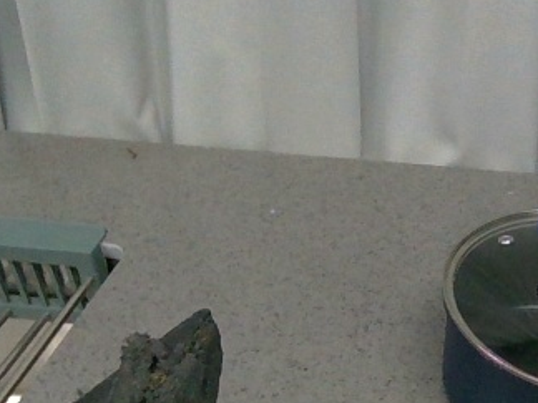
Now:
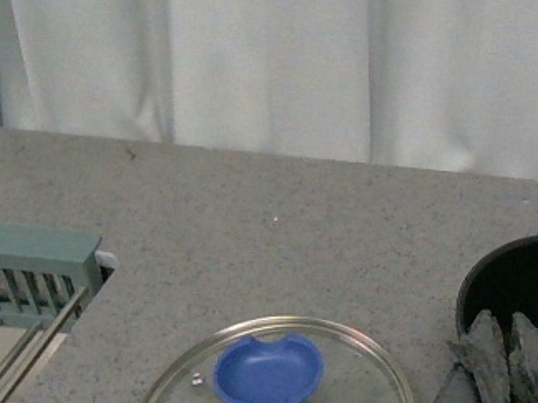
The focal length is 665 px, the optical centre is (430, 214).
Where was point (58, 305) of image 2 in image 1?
[66, 297]
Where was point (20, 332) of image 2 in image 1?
[29, 324]
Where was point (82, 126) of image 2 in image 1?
[84, 128]
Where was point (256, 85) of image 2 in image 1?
[252, 85]
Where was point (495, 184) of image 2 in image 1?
[481, 177]
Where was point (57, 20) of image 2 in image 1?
[61, 26]
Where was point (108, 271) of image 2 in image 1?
[114, 261]
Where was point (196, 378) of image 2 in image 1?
hidden
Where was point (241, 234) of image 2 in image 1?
[240, 226]
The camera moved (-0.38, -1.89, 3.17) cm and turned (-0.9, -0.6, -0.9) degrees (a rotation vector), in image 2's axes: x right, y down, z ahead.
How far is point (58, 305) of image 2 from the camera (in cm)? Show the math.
In image 1: (66, 297)
Lens distortion: small
Corrected for the turn = (66, 297) rotated by (0.9, 0.6, 0.9) degrees = (74, 280)
Disparity in y = 280 − 305 = -25 px
Pixels from centre = 280 − 214 = 66 px
Depth = (focal length × move down − pixels from centre × move ahead) ÷ disparity = (665 × (-1.89) − 66 × 3.17) ÷ (-25) = (-1256.85 − 209.22) ÷ (-25) = -1466.07 ÷ (-25) = 58.6 cm
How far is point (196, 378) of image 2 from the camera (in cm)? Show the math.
In image 1: hidden, so can't triangulate
Depth by eye ≈ 43.6 cm
